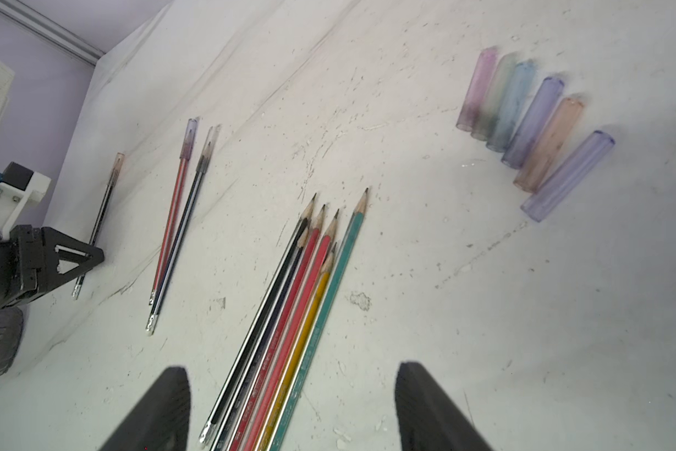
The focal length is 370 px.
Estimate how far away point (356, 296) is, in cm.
23.0
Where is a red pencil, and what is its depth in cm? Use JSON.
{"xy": [193, 122], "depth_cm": 43.2}
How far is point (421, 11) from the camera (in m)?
0.269
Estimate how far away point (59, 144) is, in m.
0.779
